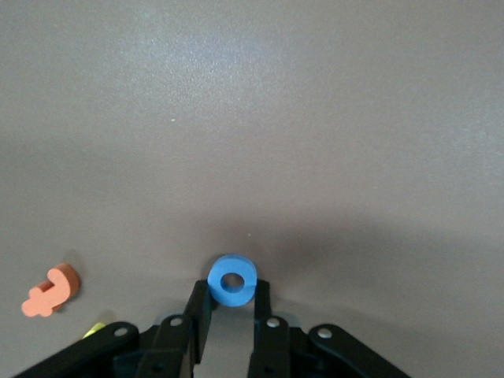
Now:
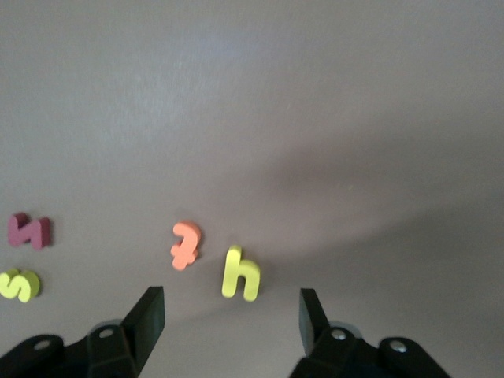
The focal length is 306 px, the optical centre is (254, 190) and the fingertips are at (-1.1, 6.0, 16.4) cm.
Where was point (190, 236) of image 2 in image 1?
[63, 289]
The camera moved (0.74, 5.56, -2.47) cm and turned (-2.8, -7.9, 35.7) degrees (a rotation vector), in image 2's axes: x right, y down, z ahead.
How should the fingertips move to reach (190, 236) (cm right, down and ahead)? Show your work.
In image 1: (63, 289)
Lens distortion: small
Corrected for the turn = (63, 289) rotated by (2.8, 7.9, -35.7) degrees = (198, 342)
Parallax in y = 342 - 236 = 106 px
Pixels from centre = 342 - 190 = 152 px
Depth = (focal length * move down - pixels from centre * move ahead) / parallax = (306 * 5.56 - 152 * (-2.47)) / 106 = (1701.36 - (-375.44)) / 106 = 2076.8 / 106 = 19.6 cm
Right of the camera = (x - centre x) * depth / focal length = (190 - 254) * 19.6 / 306 = -4.1 cm
Down from the camera = (y - centre y) * depth / focal length = (236 - 190) * 19.6 / 306 = 2.9 cm
Offset = (right, down, depth) - fingertips = (-4.1, 2.9, 19.6) - (-1.1, 6.0, 16.4) = (-3.0, -3.1, 3.2) cm
Between the fingers? no
